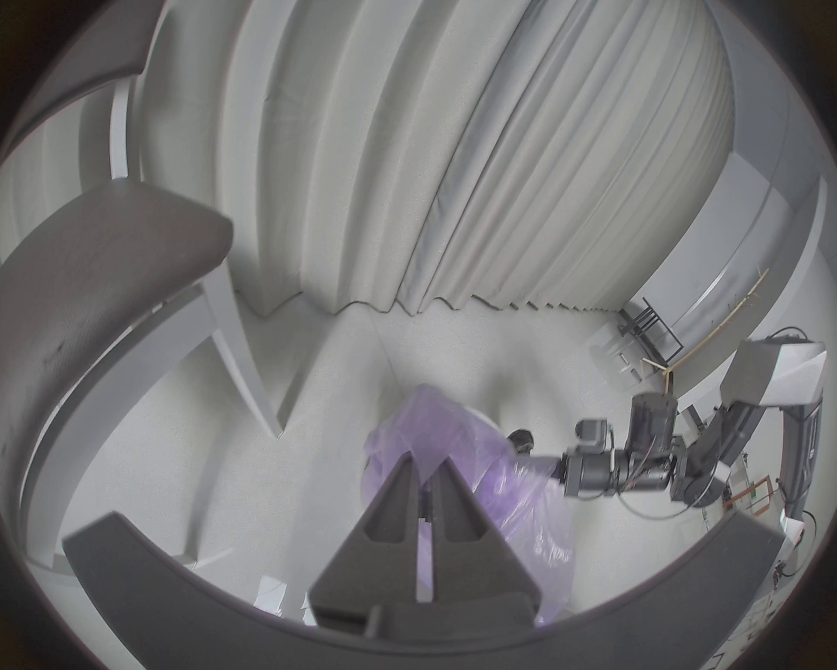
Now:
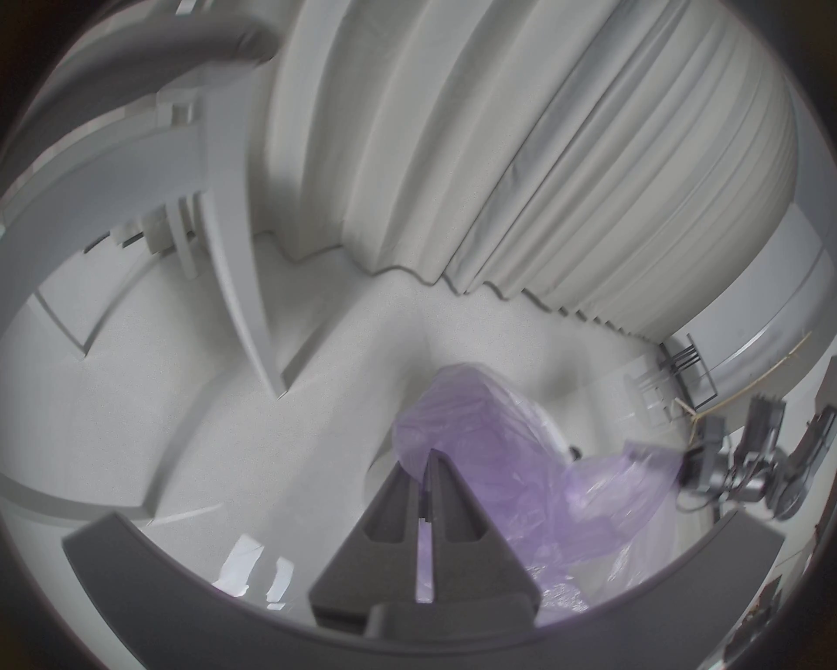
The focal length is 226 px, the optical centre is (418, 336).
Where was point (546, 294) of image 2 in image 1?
[494, 295]
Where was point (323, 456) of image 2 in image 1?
[324, 477]
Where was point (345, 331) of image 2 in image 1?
[320, 370]
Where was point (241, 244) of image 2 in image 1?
[240, 347]
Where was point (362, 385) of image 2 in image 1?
[343, 413]
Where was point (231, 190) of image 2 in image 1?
[229, 321]
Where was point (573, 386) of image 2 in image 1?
[532, 373]
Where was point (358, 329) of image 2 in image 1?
[330, 366]
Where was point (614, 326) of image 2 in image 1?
[567, 307]
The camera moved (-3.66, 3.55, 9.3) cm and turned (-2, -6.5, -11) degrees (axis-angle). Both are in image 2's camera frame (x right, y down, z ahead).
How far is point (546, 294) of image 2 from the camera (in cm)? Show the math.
In image 1: (494, 295)
Lens distortion: too large to triangulate
Estimated depth ≈ 84.3 cm
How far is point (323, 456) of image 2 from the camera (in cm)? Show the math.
In image 1: (324, 477)
Lens distortion: too large to triangulate
Estimated depth ≈ 33.1 cm
